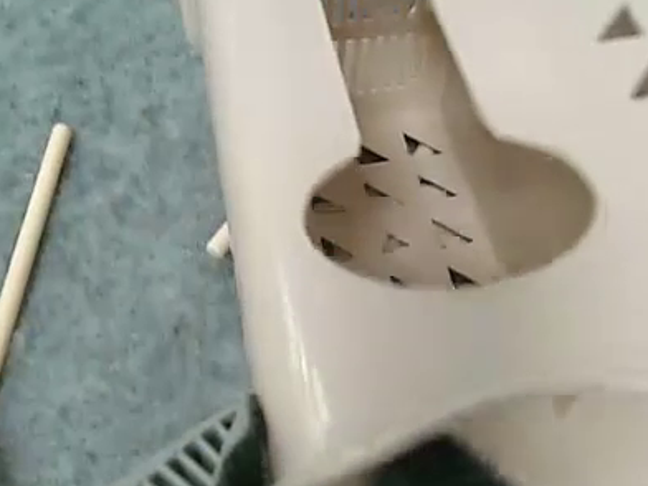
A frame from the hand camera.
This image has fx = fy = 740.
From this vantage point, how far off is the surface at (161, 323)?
The z-distance from the camera to the surface at (161, 323) is 20.0 centimetres.
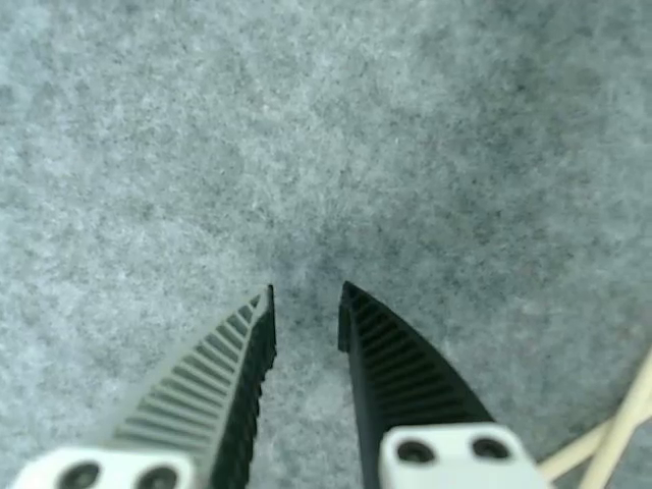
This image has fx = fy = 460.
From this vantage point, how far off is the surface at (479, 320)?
The z-distance from the camera to the surface at (479, 320) is 13.8 centimetres.
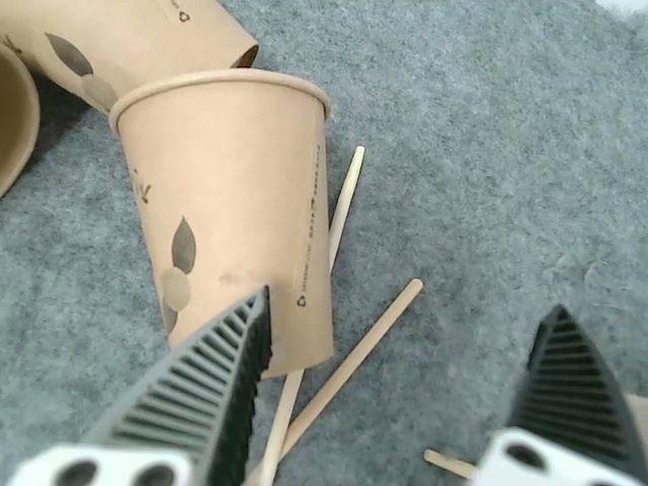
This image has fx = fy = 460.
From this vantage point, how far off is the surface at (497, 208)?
The z-distance from the camera to the surface at (497, 208) is 23.3 centimetres.
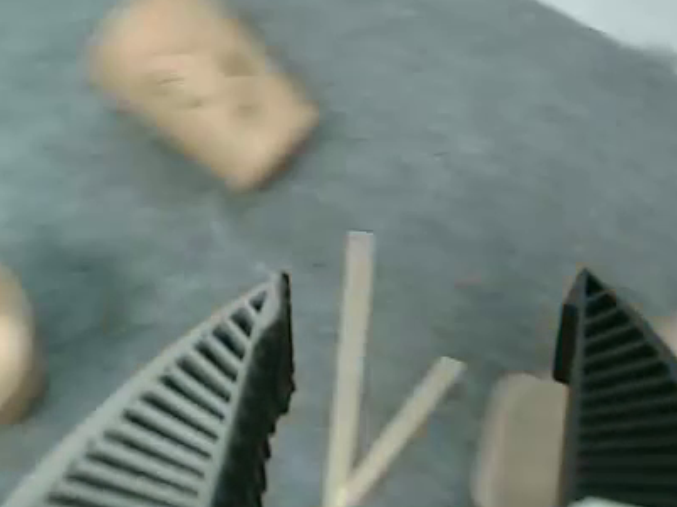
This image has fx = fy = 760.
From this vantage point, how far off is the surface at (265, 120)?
The z-distance from the camera to the surface at (265, 120) is 34.1 centimetres.
